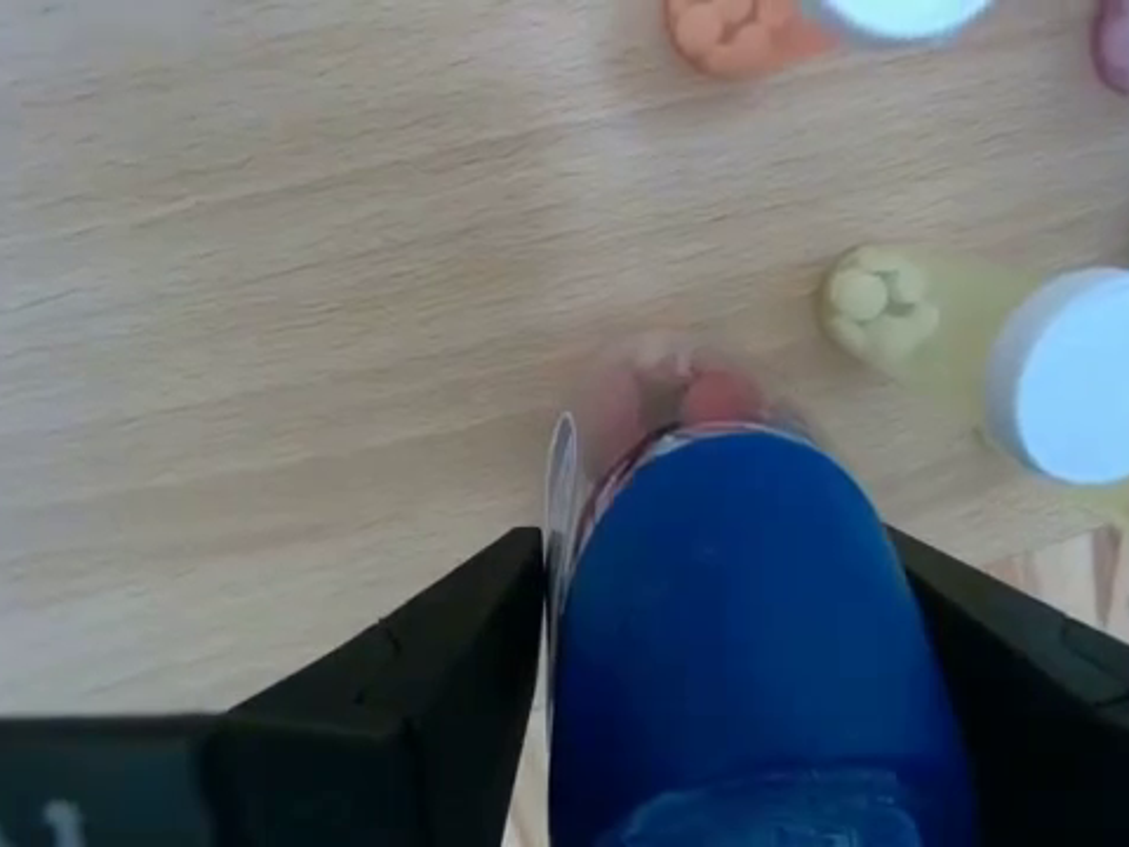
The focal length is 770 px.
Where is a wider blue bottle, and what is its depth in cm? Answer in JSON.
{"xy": [758, 730], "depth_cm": 6.4}
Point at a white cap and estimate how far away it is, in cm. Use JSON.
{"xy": [1097, 368], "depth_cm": 8.9}
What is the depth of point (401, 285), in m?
0.132
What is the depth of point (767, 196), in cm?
13.8
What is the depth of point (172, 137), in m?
0.119
